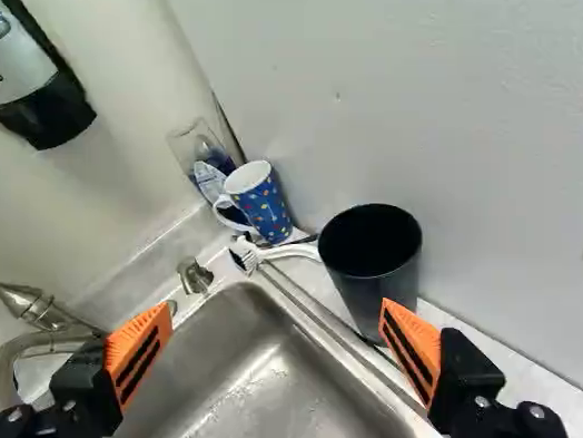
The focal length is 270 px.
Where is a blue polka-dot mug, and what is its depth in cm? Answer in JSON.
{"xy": [252, 187], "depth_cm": 42.6}
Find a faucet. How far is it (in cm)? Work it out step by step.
Location: (197, 276)
Endpoints: (179, 275), (212, 277)
Apparent size = √((212 - 179)² + (277 - 275)²) = 33 px
Physical size ≈ 6.5 cm
Distance from the camera = focal length × physical size / apparent size = 270 × 6.5 / 33 = 53.2 cm
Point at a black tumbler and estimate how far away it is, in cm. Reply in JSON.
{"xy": [369, 243], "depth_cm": 30.1}
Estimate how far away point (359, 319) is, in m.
0.305
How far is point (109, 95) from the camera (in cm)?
41.8
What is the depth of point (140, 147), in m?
0.475
